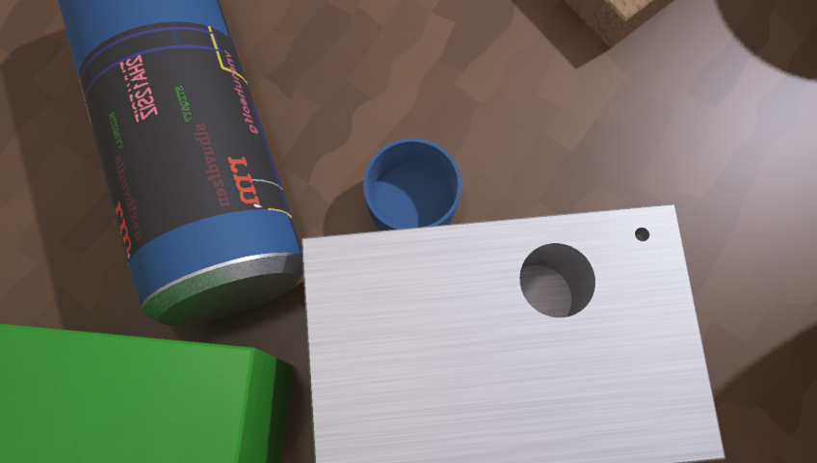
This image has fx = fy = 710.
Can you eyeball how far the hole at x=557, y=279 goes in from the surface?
Approximately 0.03 metres
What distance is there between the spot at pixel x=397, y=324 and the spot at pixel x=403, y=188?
Approximately 0.07 metres
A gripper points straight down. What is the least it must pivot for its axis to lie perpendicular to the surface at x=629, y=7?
Approximately 1°
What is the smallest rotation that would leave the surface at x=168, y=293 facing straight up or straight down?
Approximately 51°
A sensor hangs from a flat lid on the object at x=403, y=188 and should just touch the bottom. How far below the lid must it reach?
Approximately 0.02 metres
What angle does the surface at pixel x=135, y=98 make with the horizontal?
Approximately 11°
